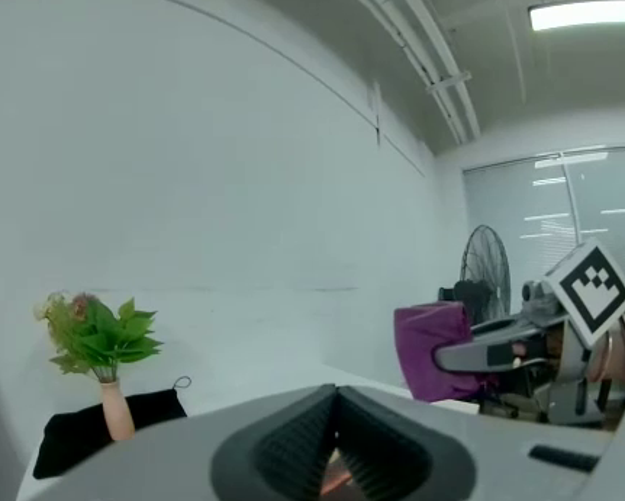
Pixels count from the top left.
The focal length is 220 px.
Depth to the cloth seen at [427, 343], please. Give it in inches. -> 6.9 in.
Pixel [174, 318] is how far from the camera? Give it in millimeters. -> 534 mm.
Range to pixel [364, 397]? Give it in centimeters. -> 8.4 cm.
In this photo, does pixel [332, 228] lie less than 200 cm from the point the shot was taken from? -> Yes.
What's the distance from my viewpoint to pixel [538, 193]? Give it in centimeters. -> 144.8 cm.
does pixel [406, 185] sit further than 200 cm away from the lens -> No.
